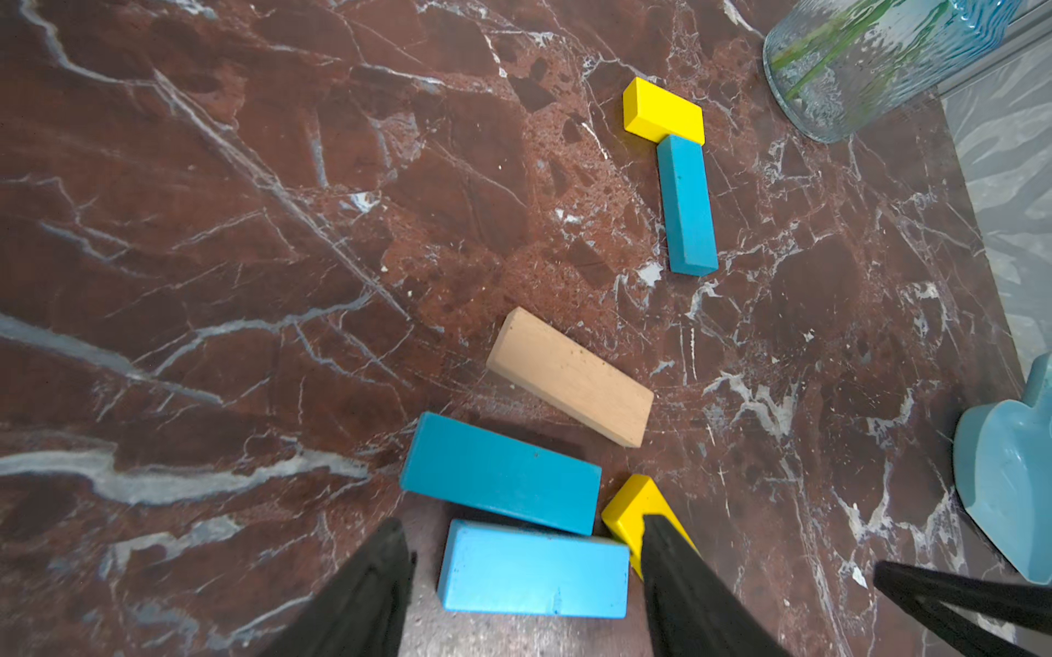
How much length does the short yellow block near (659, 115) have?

approx. 65mm

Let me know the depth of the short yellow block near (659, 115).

approx. 252mm

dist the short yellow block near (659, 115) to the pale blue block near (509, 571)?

approx. 271mm

